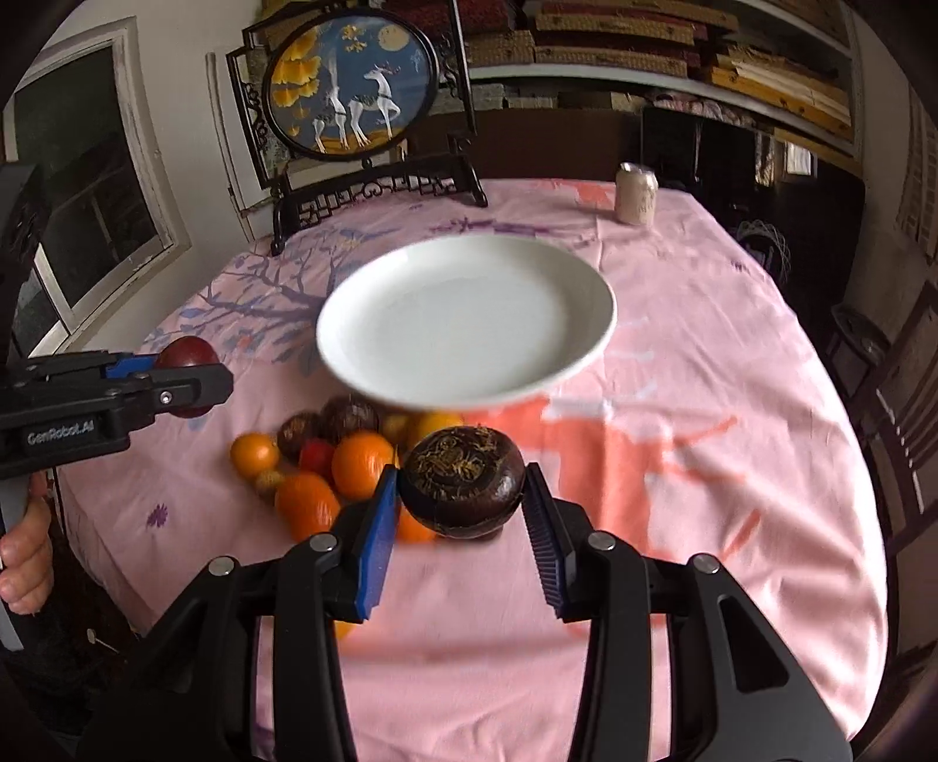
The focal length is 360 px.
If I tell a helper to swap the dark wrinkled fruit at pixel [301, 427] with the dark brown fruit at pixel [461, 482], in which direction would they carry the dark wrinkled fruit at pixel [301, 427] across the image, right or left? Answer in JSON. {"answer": "right"}
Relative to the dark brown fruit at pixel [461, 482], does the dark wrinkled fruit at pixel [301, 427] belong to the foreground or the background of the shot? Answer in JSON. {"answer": "the background"}
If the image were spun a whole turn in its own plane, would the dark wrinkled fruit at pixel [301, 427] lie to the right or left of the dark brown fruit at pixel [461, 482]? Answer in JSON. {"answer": "left"}
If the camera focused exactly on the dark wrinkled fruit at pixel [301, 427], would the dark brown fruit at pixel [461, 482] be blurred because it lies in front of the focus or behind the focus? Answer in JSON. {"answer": "in front of the focus"}
